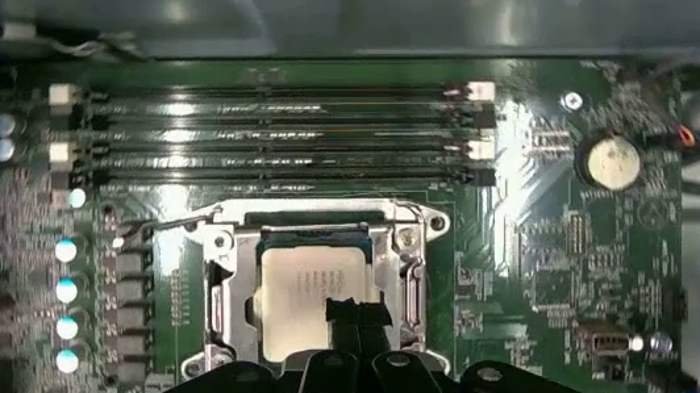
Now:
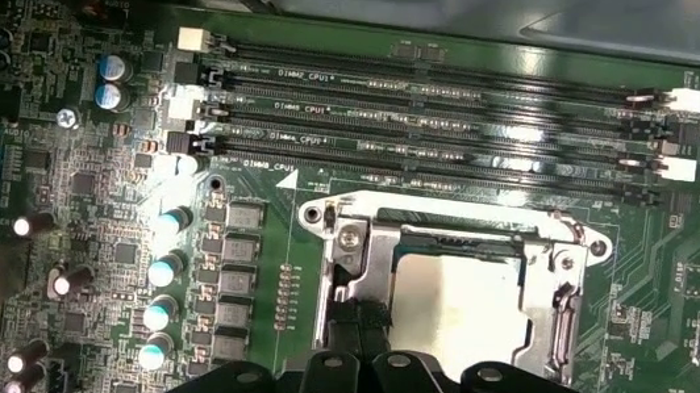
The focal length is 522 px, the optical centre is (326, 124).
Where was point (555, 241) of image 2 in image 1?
[398, 222]
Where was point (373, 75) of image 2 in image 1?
[225, 102]
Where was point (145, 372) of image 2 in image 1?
[68, 375]
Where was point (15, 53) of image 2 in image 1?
out of view
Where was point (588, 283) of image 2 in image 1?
[432, 254]
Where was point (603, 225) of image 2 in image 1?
[441, 203]
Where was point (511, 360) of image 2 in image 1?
hidden
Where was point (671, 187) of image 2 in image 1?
[479, 165]
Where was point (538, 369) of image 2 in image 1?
[394, 332]
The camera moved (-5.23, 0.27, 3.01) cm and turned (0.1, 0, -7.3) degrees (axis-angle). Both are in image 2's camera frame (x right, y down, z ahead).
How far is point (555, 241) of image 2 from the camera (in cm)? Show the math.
Match in image 1: (398, 222)
Lens distortion: small
Corrected for the turn = (398, 222) rotated by (-0.1, 0, 7.3) degrees = (385, 231)
Shift in x = 385 - 555 = -170 px
Pixels from centre = 385 - 326 = 59 px
Depth = (focal length * move right - pixels from centre * move ahead) / shift = (522 * (-5.23) - 59 * 3.01) / (-170) = (-2730.06 - 177.59) / (-170) = -2907.65 / (-170) = 17.1 cm
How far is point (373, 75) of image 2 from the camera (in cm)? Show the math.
Match in image 1: (225, 102)
Lens distortion: small
Corrected for the turn = (225, 102) rotated by (-0.1, 0, 7.3) degrees = (229, 90)
Shift in x = 229 - 373 = -144 px
Pixels from centre = 229 - 326 = -97 px
Depth = (focal length * move right - pixels from centre * move ahead) / shift = (522 * (-5.23) - (-97) * 3.01) / (-144) = (-2730.06 - (-291.97)) / (-144) = -2438.09 / (-144) = 16.9 cm
